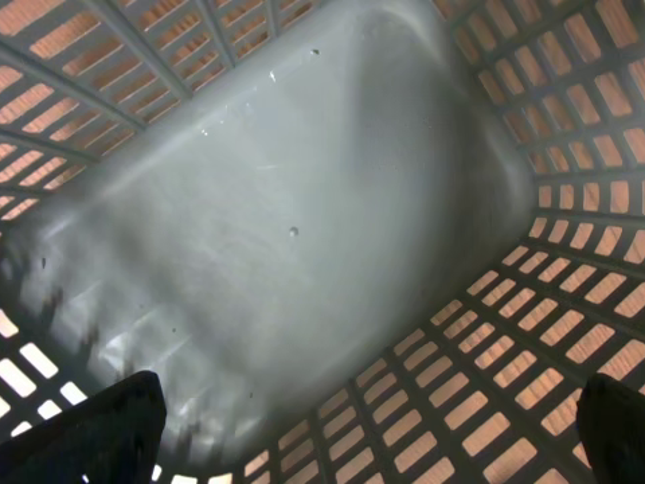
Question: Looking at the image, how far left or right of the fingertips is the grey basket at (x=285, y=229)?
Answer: 6.3 centimetres to the left

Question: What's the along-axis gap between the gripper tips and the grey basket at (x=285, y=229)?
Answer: ~23.6 centimetres

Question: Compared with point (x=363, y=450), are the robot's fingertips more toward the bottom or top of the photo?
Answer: top

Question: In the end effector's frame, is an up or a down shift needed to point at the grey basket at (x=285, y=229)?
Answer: down

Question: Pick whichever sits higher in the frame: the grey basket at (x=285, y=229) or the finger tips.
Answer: the grey basket at (x=285, y=229)

